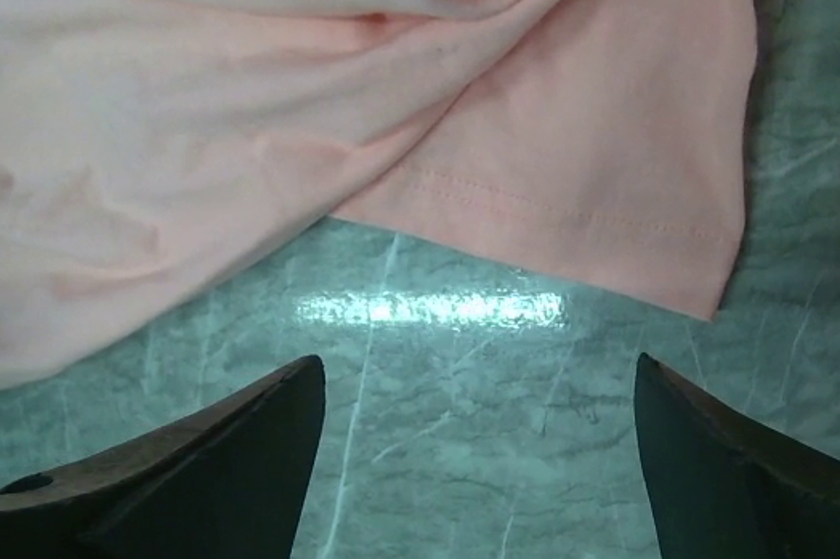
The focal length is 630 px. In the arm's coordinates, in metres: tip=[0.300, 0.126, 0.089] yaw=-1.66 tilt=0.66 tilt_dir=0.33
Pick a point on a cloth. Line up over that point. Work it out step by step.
Cloth: pixel (505, 88)
Going straight down, the gripper lands at: (554, 285)
Gap right in the image ≈ -0.018 m
Gap up in the image ≈ 0.067 m
Image right, in the arm's axes = (cos(yaw), sin(yaw)) = (cos(-1.66), sin(-1.66)) = (-0.089, -0.996)
Image up, in the arm's axes = (-sin(yaw), cos(yaw)) = (0.996, -0.089)
Move = gap right × image right + gap up × image up = -0.018 × (-0.089, -0.996) + 0.067 × (0.996, -0.089) = (0.068, 0.012) m
Goal = tip + move = (0.300, 0.126) + (0.068, 0.012) = (0.368, 0.138) m
Length of the move = √(0.068² + 0.012²) = 0.069 m
Lined up to begin with (within 0.02 m)? 0.069 ≥ 0.02, so no
